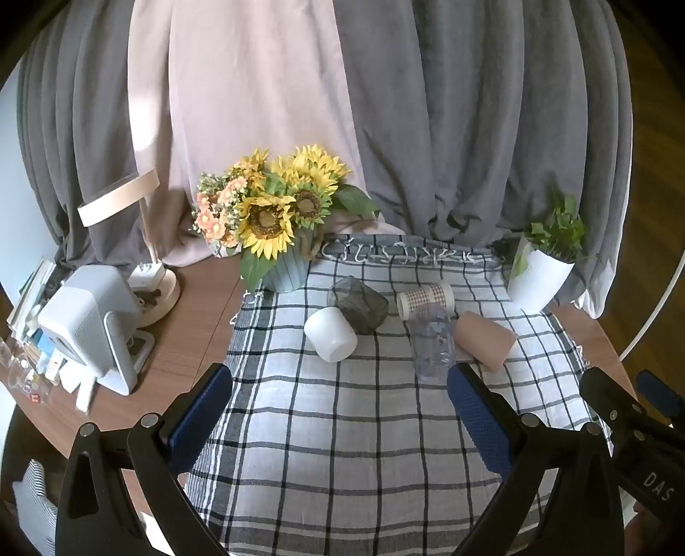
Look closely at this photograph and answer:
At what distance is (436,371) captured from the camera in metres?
0.36

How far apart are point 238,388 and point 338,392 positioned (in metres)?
0.15

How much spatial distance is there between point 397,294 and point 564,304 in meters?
0.48

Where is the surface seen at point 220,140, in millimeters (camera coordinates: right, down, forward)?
(-234, -295, 420)

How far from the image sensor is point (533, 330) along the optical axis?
0.45 metres

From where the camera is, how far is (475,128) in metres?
0.42

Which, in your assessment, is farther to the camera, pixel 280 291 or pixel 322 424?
pixel 280 291

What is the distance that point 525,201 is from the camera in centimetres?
50.4

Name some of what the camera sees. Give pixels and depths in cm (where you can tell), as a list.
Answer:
- blue pot (288,271): 49.3 cm
- green plant (558,238): 40.9 cm
- pink cup (486,340): 37.5 cm
- checked cloth (343,428): 32.3 cm
- white cup (331,328): 38.5 cm
- clear plastic cup (431,342)

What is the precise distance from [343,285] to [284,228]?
209mm

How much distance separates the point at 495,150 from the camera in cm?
39.3

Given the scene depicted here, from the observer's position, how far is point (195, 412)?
7.3 centimetres

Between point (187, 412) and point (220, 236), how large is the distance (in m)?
0.31

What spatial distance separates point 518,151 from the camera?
0.44m

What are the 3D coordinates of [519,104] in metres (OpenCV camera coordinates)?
(0.341, -0.354, 0.315)

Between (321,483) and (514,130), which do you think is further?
(514,130)

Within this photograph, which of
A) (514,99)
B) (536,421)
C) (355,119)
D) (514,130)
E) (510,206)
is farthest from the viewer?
(510,206)

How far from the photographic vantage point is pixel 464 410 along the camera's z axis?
8.9 cm
